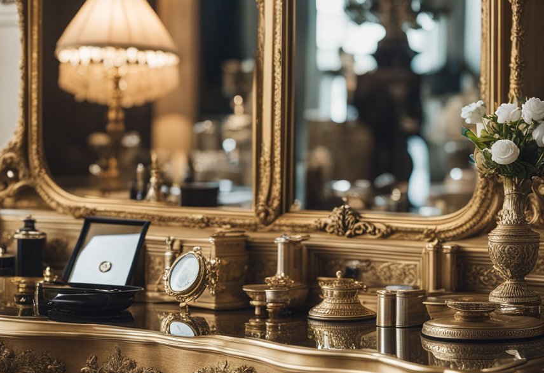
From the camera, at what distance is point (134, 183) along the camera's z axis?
3.65m

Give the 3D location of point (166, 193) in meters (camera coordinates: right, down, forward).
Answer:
(-0.39, 0.03, 3.52)

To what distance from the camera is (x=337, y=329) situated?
2.55 metres

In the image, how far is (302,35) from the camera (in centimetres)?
335

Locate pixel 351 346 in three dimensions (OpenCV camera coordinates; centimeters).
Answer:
(19, 38, 228)

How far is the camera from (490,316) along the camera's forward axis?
2435 millimetres

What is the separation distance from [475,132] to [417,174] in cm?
262

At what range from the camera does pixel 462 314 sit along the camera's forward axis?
2.39m

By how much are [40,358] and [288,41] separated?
1.25m

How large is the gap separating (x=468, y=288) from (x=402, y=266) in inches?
7.9

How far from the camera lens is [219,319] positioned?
2.73 m

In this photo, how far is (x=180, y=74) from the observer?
6.21 metres

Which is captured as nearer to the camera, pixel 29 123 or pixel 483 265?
pixel 483 265

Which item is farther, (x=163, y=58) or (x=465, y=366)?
(x=163, y=58)

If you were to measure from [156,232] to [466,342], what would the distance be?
1.23 meters

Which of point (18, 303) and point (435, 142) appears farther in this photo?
point (435, 142)

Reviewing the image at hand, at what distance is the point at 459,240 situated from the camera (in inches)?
111

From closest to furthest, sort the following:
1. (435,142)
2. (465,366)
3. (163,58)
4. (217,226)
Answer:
(465,366), (217,226), (163,58), (435,142)

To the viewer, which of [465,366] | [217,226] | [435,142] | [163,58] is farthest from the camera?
[435,142]

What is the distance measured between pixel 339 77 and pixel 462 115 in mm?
3441

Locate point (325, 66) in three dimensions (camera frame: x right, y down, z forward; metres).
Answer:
(0.33, -0.73, 5.84)

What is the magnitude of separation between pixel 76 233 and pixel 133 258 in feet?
1.40

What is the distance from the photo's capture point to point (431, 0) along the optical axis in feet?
19.0
